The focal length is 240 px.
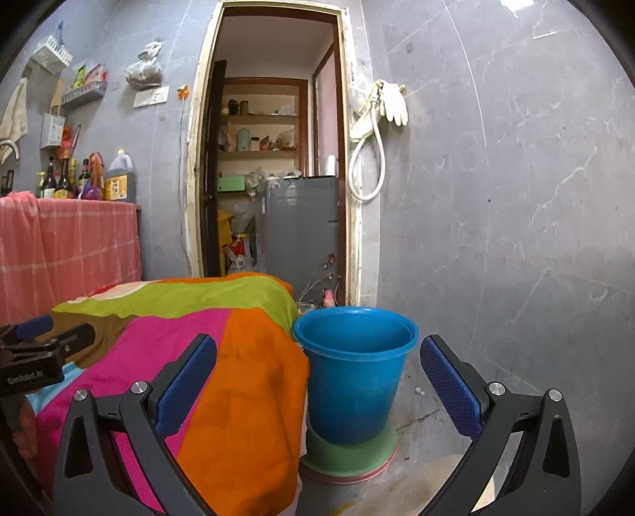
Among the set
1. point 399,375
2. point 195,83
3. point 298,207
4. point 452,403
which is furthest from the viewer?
point 298,207

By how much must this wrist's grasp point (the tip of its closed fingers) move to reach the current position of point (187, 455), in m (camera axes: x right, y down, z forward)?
(-0.105, 0.119, 0.002)

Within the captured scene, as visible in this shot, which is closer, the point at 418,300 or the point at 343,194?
the point at 418,300

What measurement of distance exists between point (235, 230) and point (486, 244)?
1.804 metres

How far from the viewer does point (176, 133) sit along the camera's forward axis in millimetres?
793

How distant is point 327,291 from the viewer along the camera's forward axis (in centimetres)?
137.2

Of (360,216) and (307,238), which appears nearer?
(360,216)

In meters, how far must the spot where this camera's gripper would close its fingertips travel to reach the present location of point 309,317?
0.460

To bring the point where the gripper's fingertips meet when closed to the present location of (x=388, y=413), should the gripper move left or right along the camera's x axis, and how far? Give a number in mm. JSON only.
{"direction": "right", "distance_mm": 175}

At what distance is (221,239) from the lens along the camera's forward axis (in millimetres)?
1806

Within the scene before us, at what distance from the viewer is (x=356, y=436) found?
1.495 feet

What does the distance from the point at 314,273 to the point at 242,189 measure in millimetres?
1065

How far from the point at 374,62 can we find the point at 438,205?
34.14 inches

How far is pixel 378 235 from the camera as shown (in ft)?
3.692

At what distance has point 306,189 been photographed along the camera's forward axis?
4.537 ft

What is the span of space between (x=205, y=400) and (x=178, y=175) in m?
0.933

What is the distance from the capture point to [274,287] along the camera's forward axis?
0.503 metres

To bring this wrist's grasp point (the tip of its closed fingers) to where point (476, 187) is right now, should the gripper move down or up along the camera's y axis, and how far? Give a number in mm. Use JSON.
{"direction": "up", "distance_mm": 257}

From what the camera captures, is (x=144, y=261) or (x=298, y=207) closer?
(x=144, y=261)

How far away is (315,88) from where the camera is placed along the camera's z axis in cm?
189.8

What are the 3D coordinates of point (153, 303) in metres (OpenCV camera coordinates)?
(-0.325, 0.079, 0.408)

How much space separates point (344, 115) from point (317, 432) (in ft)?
4.136

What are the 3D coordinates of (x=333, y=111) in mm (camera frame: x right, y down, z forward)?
(140, -1147, 1567)

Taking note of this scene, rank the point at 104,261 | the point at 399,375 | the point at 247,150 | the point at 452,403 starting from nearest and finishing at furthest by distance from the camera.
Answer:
1. the point at 452,403
2. the point at 399,375
3. the point at 104,261
4. the point at 247,150

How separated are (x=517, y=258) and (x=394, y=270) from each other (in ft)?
1.974

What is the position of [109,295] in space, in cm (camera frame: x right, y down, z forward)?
(-47.2, 7.1, 40.8)

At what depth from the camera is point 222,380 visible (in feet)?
0.747
